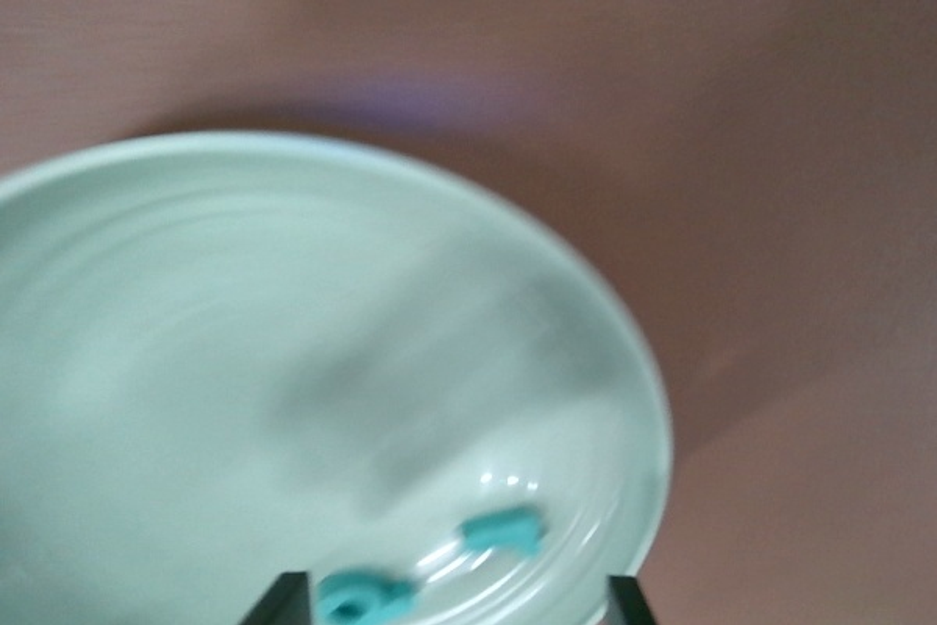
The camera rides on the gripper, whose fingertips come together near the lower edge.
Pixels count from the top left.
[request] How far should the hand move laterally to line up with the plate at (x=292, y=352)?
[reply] Left by 4.3 centimeters
